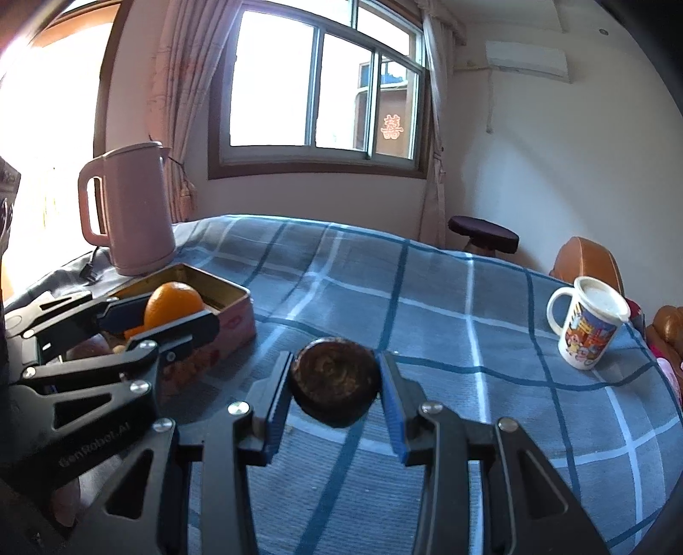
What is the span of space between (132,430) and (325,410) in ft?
0.240

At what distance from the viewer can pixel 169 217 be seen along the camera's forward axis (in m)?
0.410

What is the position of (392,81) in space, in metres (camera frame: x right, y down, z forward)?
(0.492, -1.739, 1.598)

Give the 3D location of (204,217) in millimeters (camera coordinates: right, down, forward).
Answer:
(-606, -354, 1091)

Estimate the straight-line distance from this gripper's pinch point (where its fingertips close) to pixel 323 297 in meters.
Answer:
0.202

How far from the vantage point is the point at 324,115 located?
4.500 feet

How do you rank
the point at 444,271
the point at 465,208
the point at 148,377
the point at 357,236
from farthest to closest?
1. the point at 465,208
2. the point at 357,236
3. the point at 444,271
4. the point at 148,377

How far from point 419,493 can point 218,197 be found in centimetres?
128.0

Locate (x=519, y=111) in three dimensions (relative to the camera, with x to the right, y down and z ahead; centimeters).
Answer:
(164.5, -159.8, 143.9)

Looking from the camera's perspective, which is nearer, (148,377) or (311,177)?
(148,377)

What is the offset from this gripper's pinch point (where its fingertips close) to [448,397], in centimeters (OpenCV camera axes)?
(9.9, 5.5, 6.9)

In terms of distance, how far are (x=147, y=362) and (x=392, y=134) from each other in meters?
2.311

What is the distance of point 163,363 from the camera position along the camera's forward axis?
94mm

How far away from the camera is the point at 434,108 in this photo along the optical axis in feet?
5.675

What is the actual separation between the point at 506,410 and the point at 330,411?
188 mm

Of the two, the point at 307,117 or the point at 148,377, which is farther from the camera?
the point at 307,117

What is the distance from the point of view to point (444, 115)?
70.25 inches

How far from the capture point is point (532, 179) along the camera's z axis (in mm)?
1623

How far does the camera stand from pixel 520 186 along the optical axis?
1741 mm

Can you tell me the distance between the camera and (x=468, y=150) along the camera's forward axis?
199.0cm

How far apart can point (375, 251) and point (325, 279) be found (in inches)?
3.53

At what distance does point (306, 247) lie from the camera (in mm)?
405

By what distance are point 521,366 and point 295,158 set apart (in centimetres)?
144.9

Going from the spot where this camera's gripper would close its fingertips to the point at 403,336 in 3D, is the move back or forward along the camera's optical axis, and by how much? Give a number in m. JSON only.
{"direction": "forward", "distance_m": 0.147}

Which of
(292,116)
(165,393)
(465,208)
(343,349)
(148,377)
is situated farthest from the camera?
(465,208)

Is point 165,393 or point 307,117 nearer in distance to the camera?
point 165,393

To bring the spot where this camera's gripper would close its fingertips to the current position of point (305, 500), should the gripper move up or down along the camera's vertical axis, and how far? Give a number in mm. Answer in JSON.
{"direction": "down", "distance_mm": 92}
